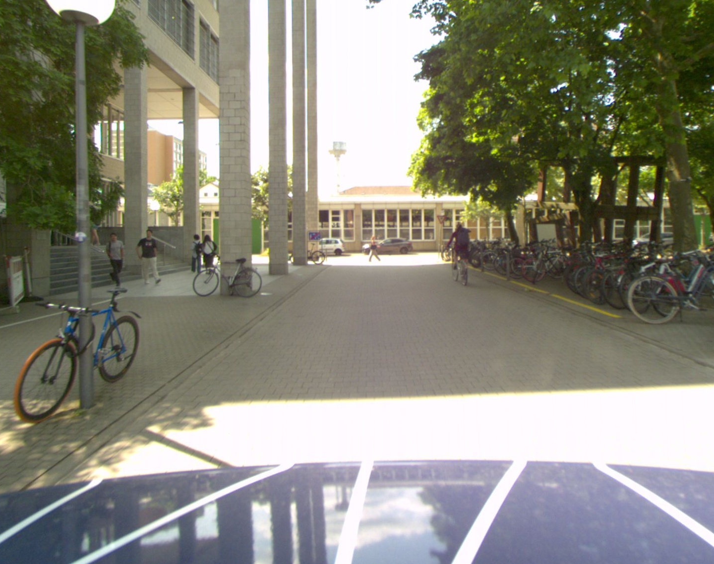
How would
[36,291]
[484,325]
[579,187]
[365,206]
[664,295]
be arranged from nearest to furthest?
1. [664,295]
2. [484,325]
3. [36,291]
4. [579,187]
5. [365,206]

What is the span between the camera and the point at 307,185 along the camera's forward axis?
2197 cm

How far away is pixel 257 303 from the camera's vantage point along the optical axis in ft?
36.1

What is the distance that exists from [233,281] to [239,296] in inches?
15.2

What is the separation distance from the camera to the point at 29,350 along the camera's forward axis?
22.2ft

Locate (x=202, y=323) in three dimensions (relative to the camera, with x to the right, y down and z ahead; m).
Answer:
(-2.88, 0.75, 8.62)

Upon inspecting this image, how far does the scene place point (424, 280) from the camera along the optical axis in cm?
1574

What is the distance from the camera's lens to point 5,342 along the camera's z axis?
7348 mm

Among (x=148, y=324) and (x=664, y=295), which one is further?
(x=148, y=324)

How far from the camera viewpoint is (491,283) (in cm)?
1404

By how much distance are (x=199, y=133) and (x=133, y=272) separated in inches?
345

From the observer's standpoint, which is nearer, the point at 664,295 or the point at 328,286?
the point at 664,295

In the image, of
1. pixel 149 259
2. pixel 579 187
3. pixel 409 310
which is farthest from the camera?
pixel 149 259

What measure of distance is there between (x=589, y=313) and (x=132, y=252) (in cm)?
1543

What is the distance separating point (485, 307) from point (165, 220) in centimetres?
4130

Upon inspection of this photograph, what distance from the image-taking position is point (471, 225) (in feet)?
140

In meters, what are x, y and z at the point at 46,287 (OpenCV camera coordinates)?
(-8.12, 0.10, 12.14)

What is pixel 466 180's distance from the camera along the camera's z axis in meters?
14.8

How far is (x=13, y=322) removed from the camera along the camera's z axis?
9.28 metres

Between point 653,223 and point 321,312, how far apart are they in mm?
15076

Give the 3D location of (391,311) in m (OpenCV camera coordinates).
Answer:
(0.77, 0.61, 9.92)

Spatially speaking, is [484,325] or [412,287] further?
[412,287]

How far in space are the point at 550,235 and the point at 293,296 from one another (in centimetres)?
1966
